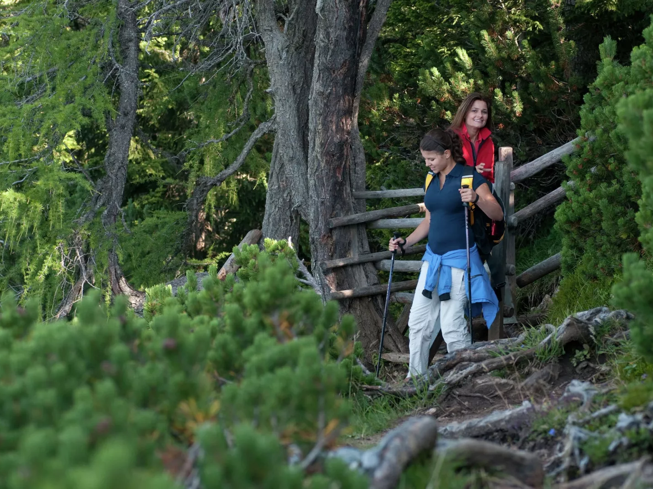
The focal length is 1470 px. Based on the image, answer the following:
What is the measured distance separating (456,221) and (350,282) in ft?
15.2

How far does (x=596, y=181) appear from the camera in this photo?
11.8 meters

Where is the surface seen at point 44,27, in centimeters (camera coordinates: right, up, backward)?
(-306, 236, -1592)

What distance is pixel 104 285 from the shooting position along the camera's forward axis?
17093mm

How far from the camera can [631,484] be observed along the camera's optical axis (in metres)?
4.97

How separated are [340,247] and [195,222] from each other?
17.3 ft

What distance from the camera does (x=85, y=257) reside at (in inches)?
687

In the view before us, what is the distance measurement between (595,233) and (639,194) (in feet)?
3.01

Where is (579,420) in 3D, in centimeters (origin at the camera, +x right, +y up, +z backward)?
(114, -80, -661)

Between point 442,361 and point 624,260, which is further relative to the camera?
point 442,361

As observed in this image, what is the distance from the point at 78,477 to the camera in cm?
305

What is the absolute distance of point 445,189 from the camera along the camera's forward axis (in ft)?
35.2

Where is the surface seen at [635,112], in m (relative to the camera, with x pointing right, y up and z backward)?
(1.31, 0.56, -6.23)

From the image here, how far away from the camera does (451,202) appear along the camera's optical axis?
35.0ft

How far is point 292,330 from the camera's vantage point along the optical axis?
638 cm

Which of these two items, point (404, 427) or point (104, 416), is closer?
point (104, 416)

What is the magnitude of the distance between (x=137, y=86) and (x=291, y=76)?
2.65 meters

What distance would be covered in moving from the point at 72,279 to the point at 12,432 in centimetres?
1245

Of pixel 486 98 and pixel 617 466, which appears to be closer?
pixel 617 466

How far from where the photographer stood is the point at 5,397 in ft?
14.7

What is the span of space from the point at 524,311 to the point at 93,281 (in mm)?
5133

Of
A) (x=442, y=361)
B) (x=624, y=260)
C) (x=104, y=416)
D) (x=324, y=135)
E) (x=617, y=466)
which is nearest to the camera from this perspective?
(x=104, y=416)

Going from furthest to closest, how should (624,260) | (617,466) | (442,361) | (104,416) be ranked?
(442,361) → (624,260) → (617,466) → (104,416)
